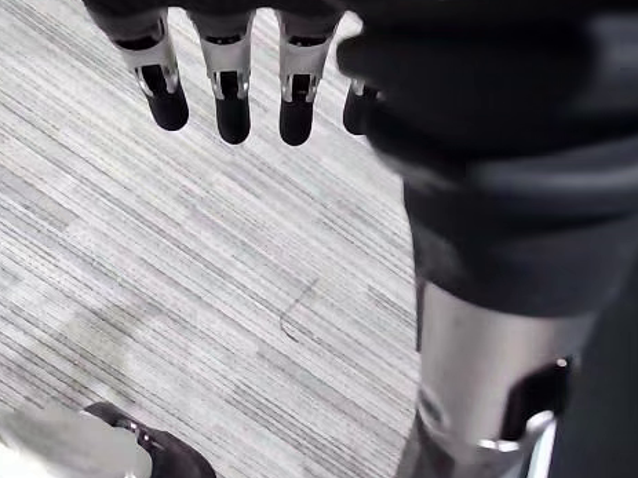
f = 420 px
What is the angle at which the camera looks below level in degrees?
~58°
